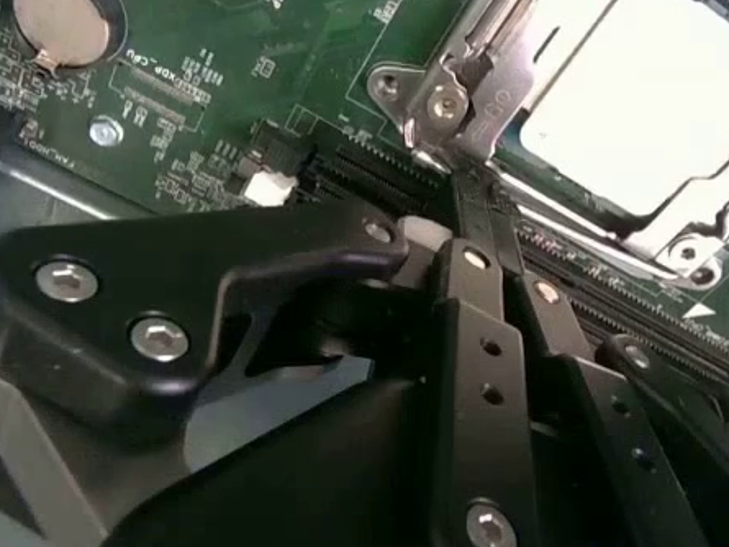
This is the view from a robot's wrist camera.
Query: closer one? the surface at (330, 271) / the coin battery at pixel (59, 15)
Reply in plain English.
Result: I'd say the surface at (330, 271).
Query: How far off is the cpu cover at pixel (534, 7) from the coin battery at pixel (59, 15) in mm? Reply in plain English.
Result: Approximately 98 millimeters.
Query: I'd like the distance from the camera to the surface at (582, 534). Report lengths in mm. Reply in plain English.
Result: It's 75 millimeters away.
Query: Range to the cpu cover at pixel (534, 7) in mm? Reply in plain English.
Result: That's 123 millimeters.
